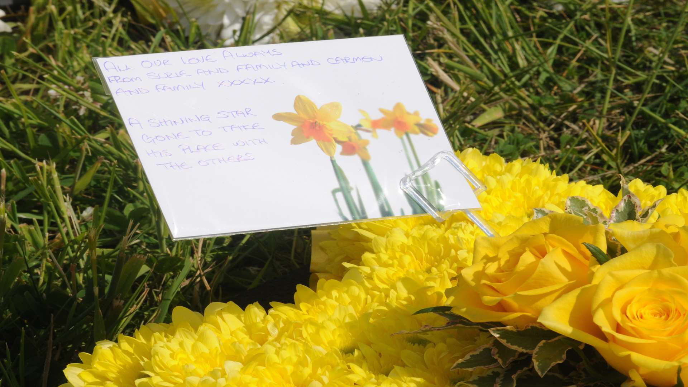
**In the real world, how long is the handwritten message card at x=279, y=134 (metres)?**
0.112 metres

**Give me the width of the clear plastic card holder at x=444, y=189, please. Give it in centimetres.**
2.2 centimetres

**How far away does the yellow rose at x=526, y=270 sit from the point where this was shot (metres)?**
0.284 metres

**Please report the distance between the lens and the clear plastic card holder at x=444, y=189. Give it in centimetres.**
36.3 centimetres

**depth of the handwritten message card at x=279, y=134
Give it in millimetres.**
359 millimetres

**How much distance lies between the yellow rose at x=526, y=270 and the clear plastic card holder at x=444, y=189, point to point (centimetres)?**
8.3 centimetres

